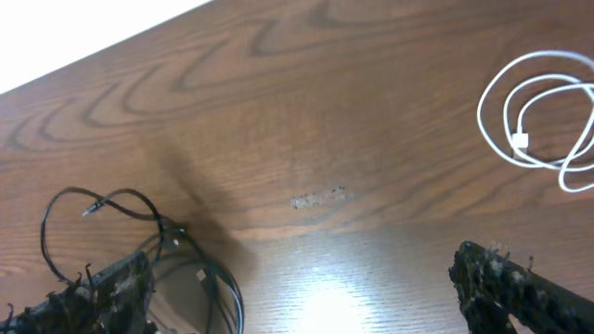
The spot at pixel (152, 185) is how far from the camera? Tell me briefly. About 18.4 in.
Range to the spot at pixel (369, 284)? Answer in a sentence. The spot at pixel (369, 284) sits about 14.2 in away.
Please give distance of the spot at pixel (165, 44) from the spot at pixel (151, 234). Answer in a sentence. I get 11.6 in.
Could you estimate how far the spot at pixel (149, 251) is from the camera? Tell me briefly. About 18.4 in from the camera.
Say the depth of the spot at pixel (43, 34). Tell me briefly. Close to 17.3 in.
The spot at pixel (369, 284) from the spot at pixel (152, 185), distance? Tell me briefly. Somewhere around 13.7 in.
What depth does the camera see the spot at pixel (91, 222) at? Tell me briefly. 20.0 in, roughly.
